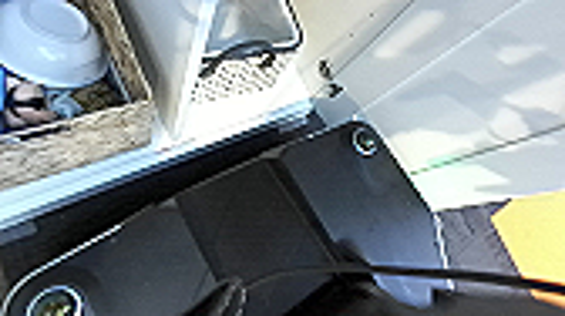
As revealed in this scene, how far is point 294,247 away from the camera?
504 millimetres

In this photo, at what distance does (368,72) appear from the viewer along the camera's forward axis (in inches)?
25.35

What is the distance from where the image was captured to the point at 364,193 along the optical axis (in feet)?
1.827

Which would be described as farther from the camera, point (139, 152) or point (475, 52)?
point (139, 152)

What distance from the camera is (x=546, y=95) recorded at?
0.425m

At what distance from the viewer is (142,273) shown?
39.5 cm

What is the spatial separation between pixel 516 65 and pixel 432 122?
0.576 ft

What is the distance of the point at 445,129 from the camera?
1.899 feet

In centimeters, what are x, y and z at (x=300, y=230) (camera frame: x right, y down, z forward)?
(3.9, 11.1, 52.1)

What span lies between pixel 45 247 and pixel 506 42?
0.854 metres

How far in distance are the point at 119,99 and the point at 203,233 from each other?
303 mm

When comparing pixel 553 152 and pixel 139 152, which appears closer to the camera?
pixel 553 152

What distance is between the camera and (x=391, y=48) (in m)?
0.570

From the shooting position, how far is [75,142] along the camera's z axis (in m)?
0.464

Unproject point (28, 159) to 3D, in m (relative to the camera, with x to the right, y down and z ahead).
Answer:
(-0.374, -0.010, 0.447)

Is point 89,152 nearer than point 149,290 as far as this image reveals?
No

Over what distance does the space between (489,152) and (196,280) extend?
54.0 cm
